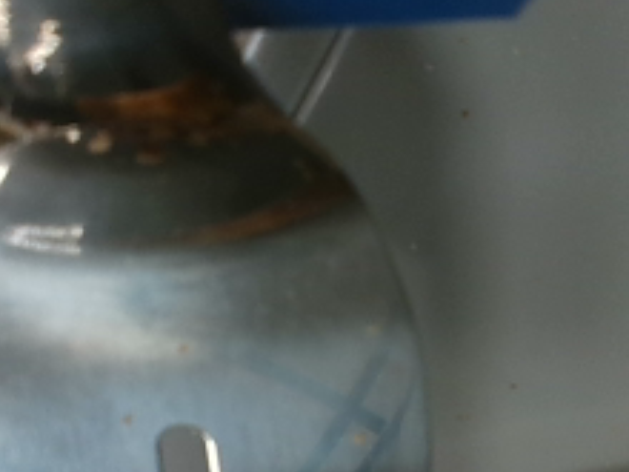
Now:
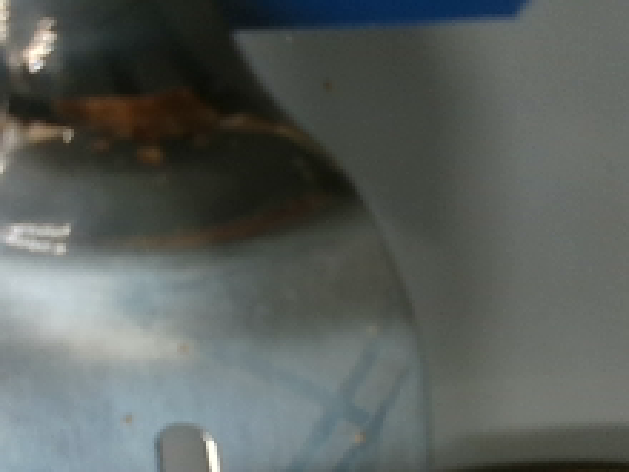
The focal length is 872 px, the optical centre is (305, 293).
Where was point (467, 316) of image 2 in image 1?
[601, 350]
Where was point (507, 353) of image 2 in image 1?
out of view
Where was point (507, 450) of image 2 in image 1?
out of view
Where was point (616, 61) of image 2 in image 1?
out of view
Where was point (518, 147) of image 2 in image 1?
out of view
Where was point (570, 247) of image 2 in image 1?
out of view
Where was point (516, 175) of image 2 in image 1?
out of view
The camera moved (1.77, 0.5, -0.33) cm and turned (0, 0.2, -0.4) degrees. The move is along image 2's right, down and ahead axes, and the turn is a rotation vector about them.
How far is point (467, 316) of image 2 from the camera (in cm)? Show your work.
Match in image 1: (601, 350)
Lens distortion: small
Without the rotation = (601, 350) rotated by (0, -0.2, 0.4) degrees = (597, 352)
Parallax in x = 597 - 467 = 130 px
Pixels from centre = 597 - 305 = 292 px
Depth = (focal length * move right - pixels from centre * move ahead) / parallax = (872 * 1.77 - 292 * (-0.33)) / 130 = (1543.44 - (-96.36)) / 130 = 1639.8 / 130 = 12.6 cm
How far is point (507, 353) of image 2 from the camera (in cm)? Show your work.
Match in image 1: out of view, so can't triangulate
Estimated depth ≈ 13.0 cm
